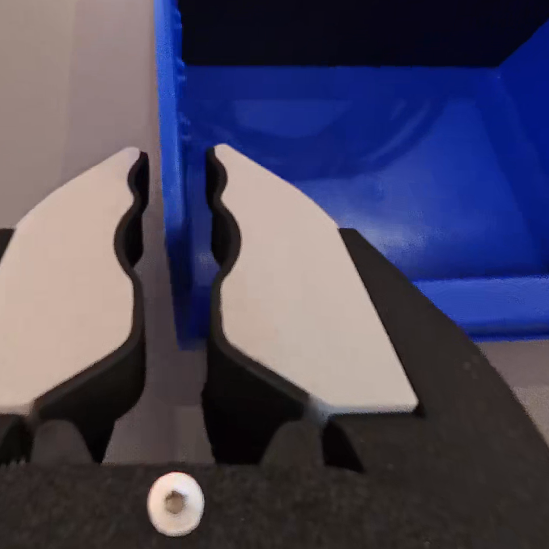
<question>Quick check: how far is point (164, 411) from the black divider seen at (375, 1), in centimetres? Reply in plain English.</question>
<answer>Taking depth into account, point (164, 411) and the black divider seen at (375, 1) are 20 cm apart.</answer>
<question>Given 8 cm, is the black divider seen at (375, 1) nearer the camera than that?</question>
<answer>No.</answer>
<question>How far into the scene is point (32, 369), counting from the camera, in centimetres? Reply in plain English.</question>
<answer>Looking through the camera, point (32, 369) is about 6 cm away.</answer>
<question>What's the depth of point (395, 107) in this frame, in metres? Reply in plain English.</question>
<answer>Point (395, 107) is at a depth of 0.25 m.</answer>
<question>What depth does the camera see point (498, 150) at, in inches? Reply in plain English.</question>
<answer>Measured from the camera, point (498, 150) is 10 in away.</answer>
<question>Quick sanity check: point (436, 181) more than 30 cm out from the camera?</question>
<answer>No.</answer>
